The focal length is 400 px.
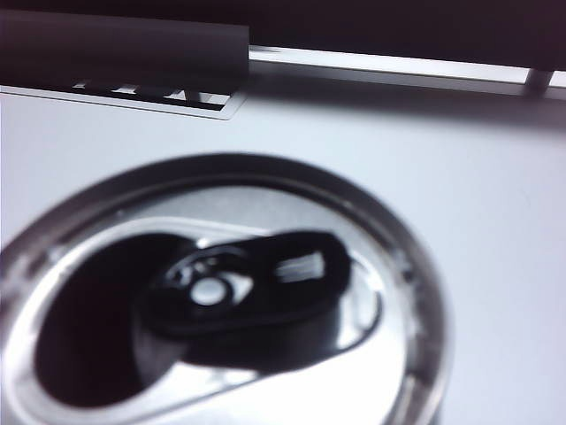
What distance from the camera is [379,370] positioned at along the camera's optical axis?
0.638ft

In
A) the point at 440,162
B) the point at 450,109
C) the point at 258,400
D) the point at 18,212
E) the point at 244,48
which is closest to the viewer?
the point at 258,400

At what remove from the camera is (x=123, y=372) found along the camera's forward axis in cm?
19.4

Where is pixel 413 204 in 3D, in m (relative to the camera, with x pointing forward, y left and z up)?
(0.284, -0.088, 0.005)

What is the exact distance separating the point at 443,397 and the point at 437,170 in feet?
0.607

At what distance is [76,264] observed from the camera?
0.816 feet

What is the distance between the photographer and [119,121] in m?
0.383

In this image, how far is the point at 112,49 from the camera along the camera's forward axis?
0.474 m

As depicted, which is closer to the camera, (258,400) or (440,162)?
(258,400)

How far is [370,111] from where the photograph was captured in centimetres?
39.6

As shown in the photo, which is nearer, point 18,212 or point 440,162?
point 18,212

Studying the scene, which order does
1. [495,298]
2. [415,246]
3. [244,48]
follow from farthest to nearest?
[244,48] → [415,246] → [495,298]

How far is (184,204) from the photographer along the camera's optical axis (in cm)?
29.1

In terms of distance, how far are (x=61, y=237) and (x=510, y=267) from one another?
28.0cm

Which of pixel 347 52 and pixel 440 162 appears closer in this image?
pixel 440 162

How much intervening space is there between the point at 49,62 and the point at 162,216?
35.1cm

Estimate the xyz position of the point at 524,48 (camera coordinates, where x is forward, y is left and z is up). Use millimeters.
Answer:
(395, -232, 160)

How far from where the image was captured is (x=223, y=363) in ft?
0.645

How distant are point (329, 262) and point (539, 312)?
0.114 m

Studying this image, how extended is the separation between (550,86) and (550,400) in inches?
14.74

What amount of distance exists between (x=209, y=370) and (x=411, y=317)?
10.8 cm

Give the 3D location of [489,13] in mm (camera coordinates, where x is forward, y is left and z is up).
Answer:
(383, -191, 187)

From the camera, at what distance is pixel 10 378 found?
191 millimetres
